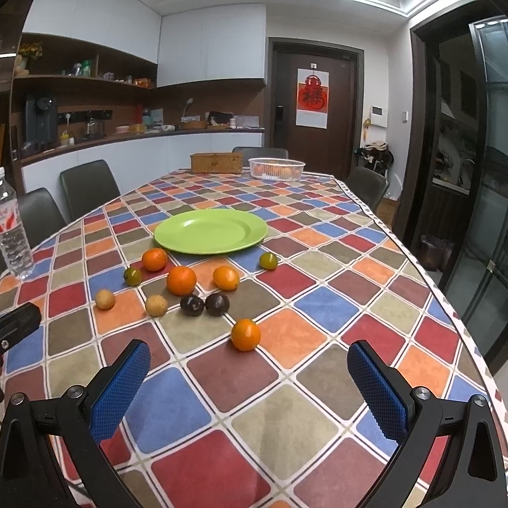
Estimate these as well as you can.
Query: Looking at the picture, what's the actual width of the orange near (x=246, y=332) in cm? Round it.
Result: 3 centimeters
Query: Which is closer to the camera if you compare the tan round fruit near (x=157, y=306) and the orange near (x=246, y=332)?
Result: The orange
Query: From the camera's point of view, is the wicker box near (x=203, y=163) or the green plate near (x=216, y=230) farther away?
Result: The wicker box
